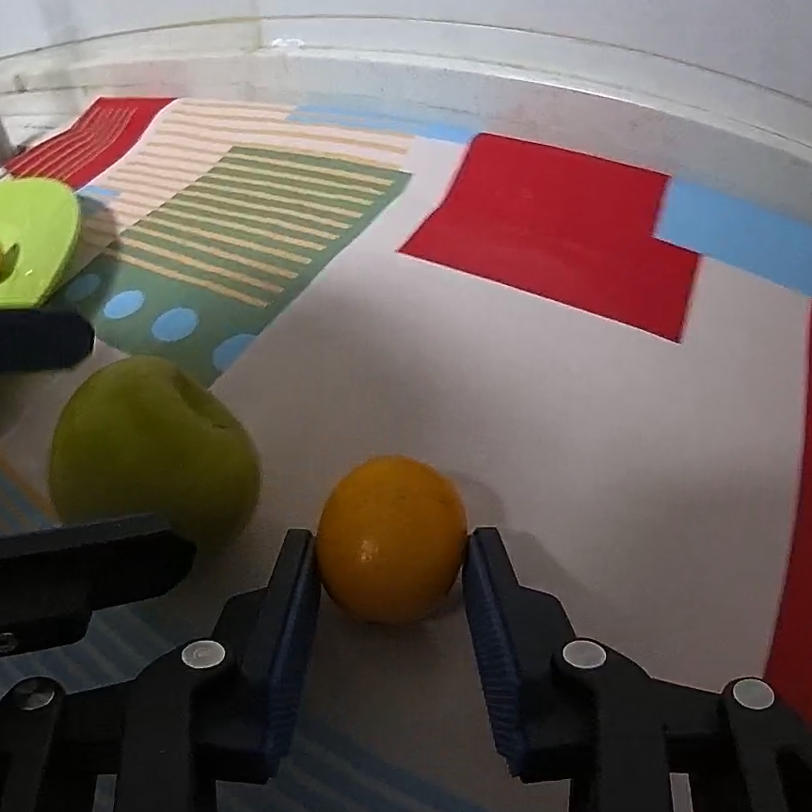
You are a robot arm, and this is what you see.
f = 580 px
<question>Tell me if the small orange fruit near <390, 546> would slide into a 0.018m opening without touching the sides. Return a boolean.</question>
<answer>false</answer>
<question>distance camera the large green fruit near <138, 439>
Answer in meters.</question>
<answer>about 0.105m</answer>
